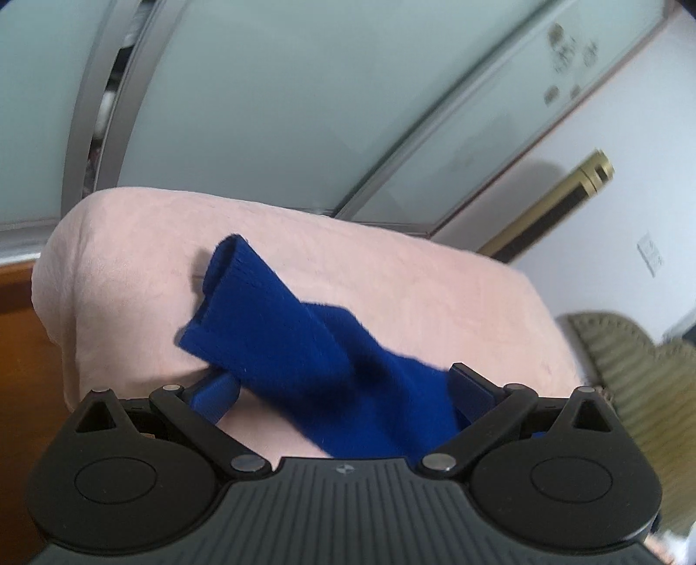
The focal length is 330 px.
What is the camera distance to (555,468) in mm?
49

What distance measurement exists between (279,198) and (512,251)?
0.940 m

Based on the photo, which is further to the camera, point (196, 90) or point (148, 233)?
point (196, 90)

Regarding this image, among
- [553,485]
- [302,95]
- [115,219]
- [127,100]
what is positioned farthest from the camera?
[302,95]

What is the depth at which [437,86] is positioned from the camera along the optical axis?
0.704m

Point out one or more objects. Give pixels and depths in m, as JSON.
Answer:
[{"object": "like emblem", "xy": [345, 468], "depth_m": 0.059}]

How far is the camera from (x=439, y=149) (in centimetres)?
93.7

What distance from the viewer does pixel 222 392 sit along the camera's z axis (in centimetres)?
11.9

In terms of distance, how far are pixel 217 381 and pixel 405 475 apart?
8.6 cm

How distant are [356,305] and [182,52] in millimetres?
485

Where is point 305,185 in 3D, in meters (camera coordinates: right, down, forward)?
(-0.109, -0.282, 0.853)

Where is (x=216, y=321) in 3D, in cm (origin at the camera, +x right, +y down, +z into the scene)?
(-6.1, 1.6, 14.6)

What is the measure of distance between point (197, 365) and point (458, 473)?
5.07 inches

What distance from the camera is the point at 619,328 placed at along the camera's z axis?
1.091 metres

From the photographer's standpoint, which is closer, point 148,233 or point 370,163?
point 148,233

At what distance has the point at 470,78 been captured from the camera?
68.6 cm

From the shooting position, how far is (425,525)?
4.2 centimetres

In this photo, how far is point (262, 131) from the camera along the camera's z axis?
61.6 cm
